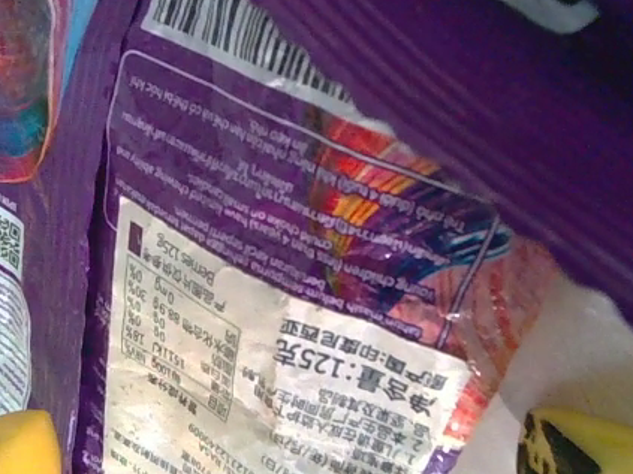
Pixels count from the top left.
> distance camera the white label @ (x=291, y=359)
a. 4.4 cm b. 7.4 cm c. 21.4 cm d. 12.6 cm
b
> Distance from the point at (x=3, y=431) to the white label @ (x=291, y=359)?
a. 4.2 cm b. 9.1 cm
a
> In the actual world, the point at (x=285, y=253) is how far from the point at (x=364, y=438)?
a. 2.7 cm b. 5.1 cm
a
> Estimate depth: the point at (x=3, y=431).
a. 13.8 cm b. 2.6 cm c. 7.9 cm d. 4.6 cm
c
